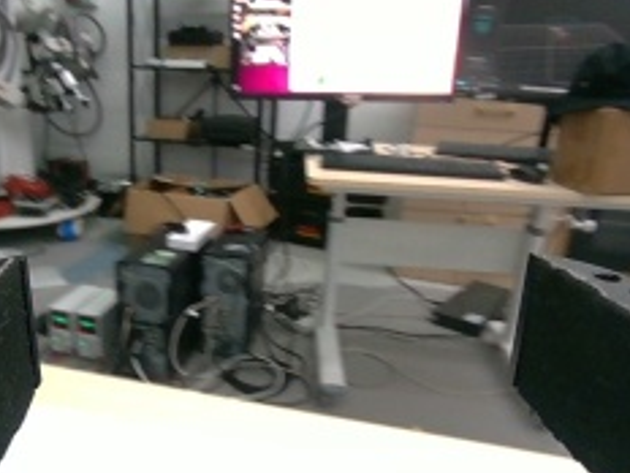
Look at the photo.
The spot at pixel (300, 72) vs the spot at pixel (88, 112), which is nearer the lens?
Answer:
The spot at pixel (300, 72)
What is the distance between the camera and the spot at pixel (310, 297) in feet? Roughly is fine.
Answer:
Approx. 7 ft
Which is the more distant of the spot at pixel (131, 101) and the spot at pixel (617, 161)?
Answer:
The spot at pixel (131, 101)
How far is the spot at pixel (47, 53) from me, looking through this camera in feet? Roughly is fine.
Answer:
Approx. 9 ft
Length of the straight line joining the spot at pixel (617, 161) and the spot at pixel (47, 53) in feet? Roughly is fine.
Answer:
Approx. 8 ft
Could you tell me how far apart the spot at pixel (88, 112) and the spot at pixel (310, 297) really are in feet? Roughly is fine.
Answer:
Approx. 6 ft
